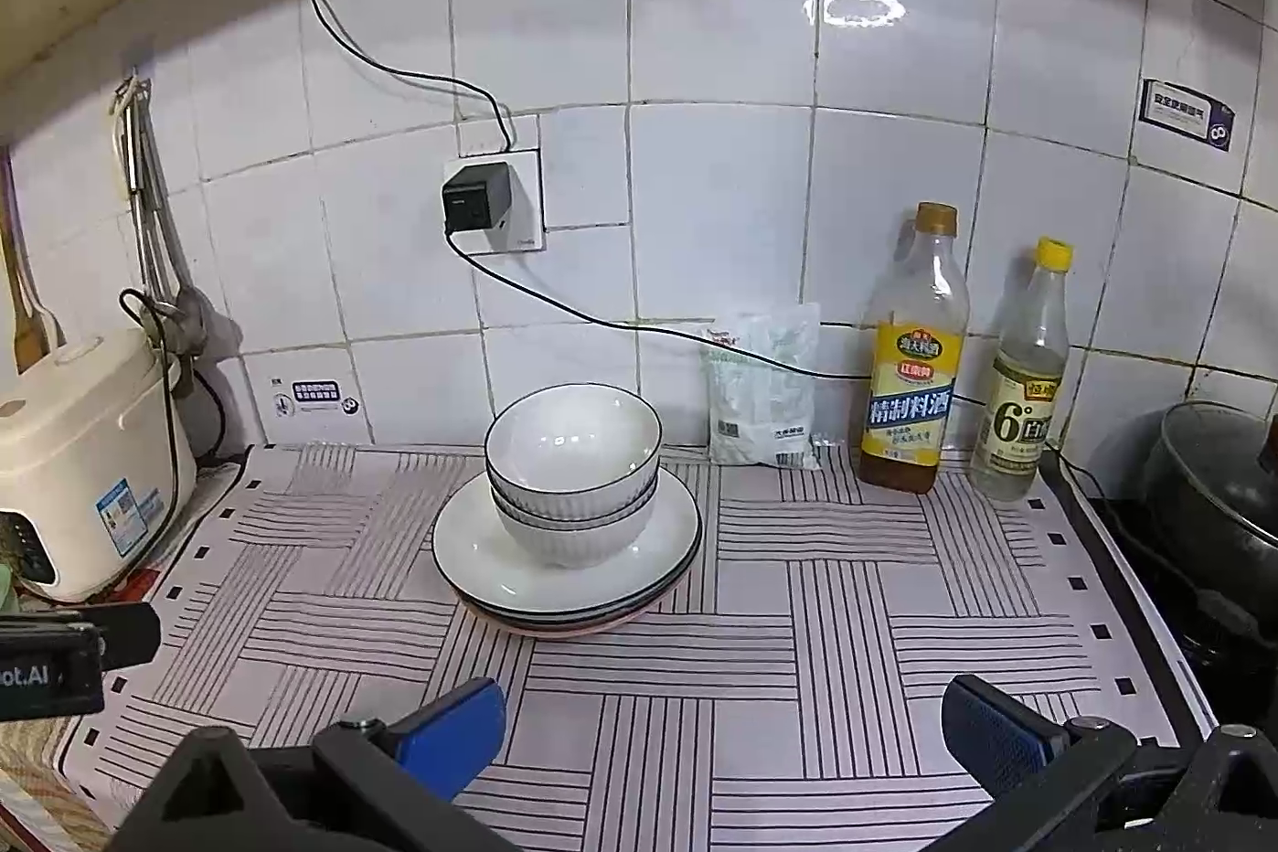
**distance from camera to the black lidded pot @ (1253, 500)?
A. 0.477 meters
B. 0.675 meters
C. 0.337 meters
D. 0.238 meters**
A.

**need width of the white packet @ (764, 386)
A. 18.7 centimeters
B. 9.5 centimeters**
B.

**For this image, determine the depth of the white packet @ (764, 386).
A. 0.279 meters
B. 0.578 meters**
B.

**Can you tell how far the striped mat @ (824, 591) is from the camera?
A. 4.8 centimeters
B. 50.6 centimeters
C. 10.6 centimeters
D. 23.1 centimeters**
B.

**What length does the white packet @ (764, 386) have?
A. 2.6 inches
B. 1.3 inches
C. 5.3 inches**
C.

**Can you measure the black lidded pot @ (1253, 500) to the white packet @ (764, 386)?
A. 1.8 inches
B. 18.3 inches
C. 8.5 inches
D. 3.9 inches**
B.

